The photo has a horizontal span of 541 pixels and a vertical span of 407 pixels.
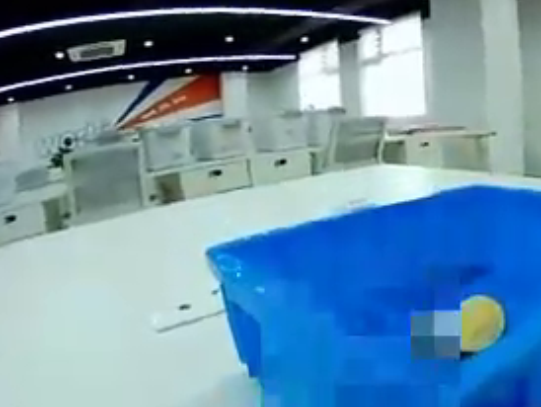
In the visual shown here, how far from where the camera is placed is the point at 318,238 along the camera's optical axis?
0.805 ft

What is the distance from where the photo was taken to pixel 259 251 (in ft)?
0.754

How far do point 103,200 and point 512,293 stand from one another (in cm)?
207.3

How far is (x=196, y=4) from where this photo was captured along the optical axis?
15.357 ft

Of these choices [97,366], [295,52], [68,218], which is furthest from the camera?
[295,52]

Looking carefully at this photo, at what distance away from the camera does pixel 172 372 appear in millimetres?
237

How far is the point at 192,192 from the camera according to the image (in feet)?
7.364

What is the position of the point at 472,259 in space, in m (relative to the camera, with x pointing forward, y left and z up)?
(0.289, -0.154, -0.043)

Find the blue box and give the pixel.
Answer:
(447, 340)

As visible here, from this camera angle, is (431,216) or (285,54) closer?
(431,216)

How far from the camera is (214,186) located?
228.6 cm

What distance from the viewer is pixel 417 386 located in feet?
0.253

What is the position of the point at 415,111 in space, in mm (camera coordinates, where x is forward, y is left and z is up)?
(5105, -1840, 1223)

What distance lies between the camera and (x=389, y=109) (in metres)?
5.485

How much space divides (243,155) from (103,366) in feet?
7.072

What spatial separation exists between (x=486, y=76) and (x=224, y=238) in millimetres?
3881

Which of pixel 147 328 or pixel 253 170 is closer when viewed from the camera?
pixel 147 328

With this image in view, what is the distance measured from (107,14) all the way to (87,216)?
3454mm
